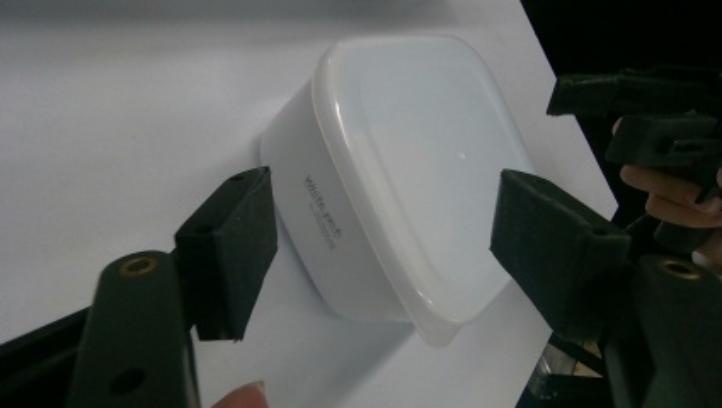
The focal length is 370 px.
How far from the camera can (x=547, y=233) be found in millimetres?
84

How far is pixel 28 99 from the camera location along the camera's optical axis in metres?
0.121

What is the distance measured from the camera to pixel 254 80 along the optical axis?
18.1 centimetres

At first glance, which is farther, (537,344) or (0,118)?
(537,344)

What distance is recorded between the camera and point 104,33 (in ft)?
0.467

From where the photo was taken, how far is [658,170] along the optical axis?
0.234m

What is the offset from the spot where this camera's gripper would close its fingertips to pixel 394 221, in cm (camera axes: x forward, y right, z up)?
(1.3, 0.1, -0.4)

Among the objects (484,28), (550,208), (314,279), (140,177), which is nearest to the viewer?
(550,208)

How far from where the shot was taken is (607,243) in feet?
0.234

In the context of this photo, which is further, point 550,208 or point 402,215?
point 402,215

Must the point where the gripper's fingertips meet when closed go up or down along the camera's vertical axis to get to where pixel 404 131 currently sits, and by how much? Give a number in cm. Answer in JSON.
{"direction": "up", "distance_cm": 2.9}

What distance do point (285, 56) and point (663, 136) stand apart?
198 mm

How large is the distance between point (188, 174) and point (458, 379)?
0.181 m

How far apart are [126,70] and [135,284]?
0.113m

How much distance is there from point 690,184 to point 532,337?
0.469 feet

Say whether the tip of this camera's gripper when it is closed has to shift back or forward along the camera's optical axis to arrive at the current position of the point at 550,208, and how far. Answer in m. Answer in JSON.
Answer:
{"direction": "back", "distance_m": 0.027}

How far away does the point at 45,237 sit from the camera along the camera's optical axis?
0.114 meters

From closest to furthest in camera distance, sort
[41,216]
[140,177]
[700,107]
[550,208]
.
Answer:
1. [550,208]
2. [41,216]
3. [140,177]
4. [700,107]

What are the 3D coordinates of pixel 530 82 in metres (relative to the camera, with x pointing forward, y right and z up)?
(0.414, 0.191, 0.138)

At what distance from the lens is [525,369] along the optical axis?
25.7 cm

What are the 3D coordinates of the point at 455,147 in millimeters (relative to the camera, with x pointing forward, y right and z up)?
(159, 40, 25)

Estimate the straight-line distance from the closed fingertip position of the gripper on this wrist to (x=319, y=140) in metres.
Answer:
0.038

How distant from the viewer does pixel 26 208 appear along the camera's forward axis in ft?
0.371

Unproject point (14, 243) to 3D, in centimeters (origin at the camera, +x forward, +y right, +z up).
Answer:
(10.9, -10.3, -1.2)

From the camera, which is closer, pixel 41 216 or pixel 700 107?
pixel 41 216

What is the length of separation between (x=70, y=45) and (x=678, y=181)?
32.1cm

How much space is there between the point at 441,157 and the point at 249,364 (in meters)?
0.111
